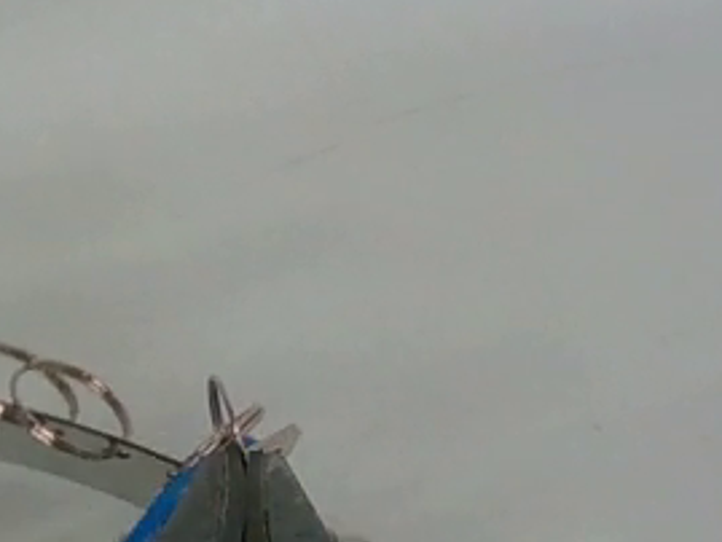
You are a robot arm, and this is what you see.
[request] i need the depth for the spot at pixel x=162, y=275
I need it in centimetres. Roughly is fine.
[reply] 39
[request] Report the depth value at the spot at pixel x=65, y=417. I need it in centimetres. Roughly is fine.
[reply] 35
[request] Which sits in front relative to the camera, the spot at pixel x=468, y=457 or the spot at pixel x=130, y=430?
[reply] spot at pixel x=130, y=430
